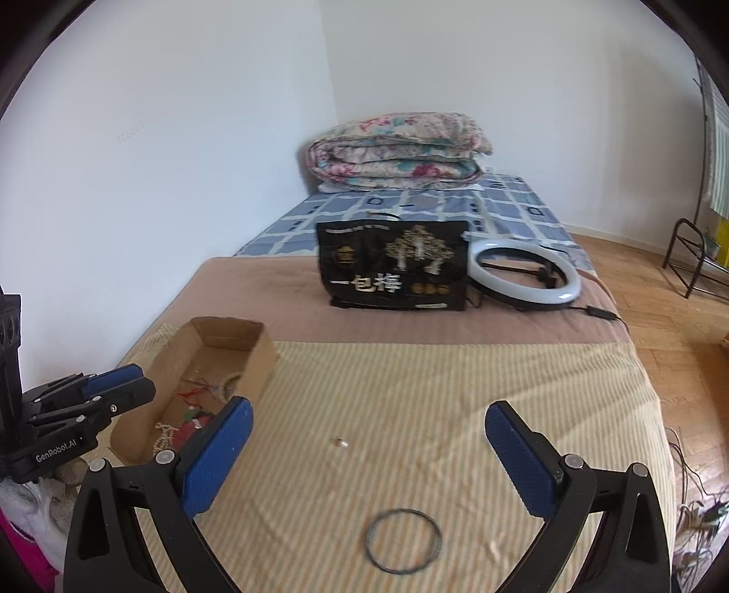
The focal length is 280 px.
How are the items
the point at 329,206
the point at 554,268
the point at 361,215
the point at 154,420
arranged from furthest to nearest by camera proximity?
1. the point at 329,206
2. the point at 361,215
3. the point at 554,268
4. the point at 154,420

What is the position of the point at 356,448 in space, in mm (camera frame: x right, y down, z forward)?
(-11, 142, 282)

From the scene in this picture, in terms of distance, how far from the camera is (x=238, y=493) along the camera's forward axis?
242 mm

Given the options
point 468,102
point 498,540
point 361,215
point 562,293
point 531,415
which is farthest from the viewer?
point 468,102

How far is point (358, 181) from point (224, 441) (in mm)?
1150

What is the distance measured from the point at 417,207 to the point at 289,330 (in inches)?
24.99

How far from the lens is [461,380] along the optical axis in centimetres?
32.9

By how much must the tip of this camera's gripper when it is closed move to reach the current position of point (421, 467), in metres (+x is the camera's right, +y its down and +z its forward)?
(0.055, 0.117, 0.125)

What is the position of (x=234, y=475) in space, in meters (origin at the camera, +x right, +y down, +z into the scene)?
(-0.153, 0.183, 0.260)

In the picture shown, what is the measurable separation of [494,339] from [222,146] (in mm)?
862

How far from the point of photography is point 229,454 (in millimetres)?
82

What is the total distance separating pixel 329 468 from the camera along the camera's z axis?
26.6 centimetres

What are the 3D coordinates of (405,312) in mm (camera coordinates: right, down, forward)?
(62, -7, 449)

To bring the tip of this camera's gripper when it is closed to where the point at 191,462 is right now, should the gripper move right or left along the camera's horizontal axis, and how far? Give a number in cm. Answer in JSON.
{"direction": "left", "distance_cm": 5.2}

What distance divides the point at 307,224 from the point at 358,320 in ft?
1.784

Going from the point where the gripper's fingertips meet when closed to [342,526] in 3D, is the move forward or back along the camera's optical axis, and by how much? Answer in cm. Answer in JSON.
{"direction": "forward", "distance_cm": 8.6}

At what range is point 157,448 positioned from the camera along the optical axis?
0.893 ft

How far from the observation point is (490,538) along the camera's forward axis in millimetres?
183

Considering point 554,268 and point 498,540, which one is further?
point 554,268

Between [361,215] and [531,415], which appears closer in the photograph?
[531,415]

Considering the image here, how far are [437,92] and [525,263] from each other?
120.3cm

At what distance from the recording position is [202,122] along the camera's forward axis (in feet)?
1.777

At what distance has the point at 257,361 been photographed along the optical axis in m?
0.336

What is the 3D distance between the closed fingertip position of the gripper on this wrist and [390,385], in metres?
0.218

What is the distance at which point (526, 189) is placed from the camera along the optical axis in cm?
100.5

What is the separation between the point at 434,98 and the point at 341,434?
156.3 centimetres

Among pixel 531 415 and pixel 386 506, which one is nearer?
pixel 386 506
